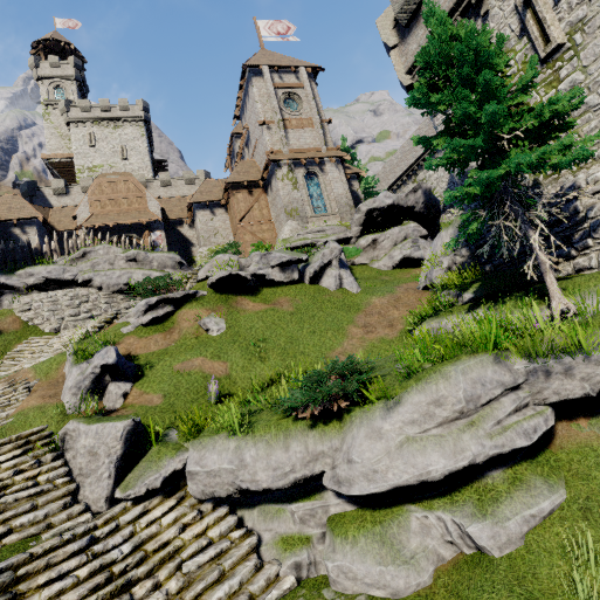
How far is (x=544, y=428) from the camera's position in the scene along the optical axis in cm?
605

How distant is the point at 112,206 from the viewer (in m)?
30.7

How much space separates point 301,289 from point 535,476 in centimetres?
1366

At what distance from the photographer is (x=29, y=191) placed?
42.1m

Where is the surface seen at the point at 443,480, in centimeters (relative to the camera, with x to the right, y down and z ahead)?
(230, 285, 621)

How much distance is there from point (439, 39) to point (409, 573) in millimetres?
13045

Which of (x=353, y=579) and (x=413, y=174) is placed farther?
(x=413, y=174)

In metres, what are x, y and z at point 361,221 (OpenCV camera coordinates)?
(4.31, -5.53, 25.67)

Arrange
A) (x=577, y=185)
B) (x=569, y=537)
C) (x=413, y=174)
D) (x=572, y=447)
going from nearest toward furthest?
(x=569, y=537) < (x=572, y=447) < (x=577, y=185) < (x=413, y=174)

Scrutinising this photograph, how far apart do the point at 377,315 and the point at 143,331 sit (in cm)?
981

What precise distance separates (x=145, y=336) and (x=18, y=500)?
7275mm

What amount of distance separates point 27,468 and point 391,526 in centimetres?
868

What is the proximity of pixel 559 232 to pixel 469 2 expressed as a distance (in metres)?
9.42

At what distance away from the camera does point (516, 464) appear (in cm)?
617

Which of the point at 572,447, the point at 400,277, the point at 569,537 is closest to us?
the point at 569,537

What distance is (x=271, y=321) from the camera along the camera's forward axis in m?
16.0

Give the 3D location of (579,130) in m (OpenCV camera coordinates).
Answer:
(8.66, -5.29, 11.30)

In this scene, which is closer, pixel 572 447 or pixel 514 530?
pixel 514 530

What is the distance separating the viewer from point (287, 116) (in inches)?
1195

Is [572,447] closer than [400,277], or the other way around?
[572,447]

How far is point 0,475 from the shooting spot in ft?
29.6

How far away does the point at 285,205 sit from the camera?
2848cm

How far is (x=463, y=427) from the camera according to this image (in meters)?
6.13
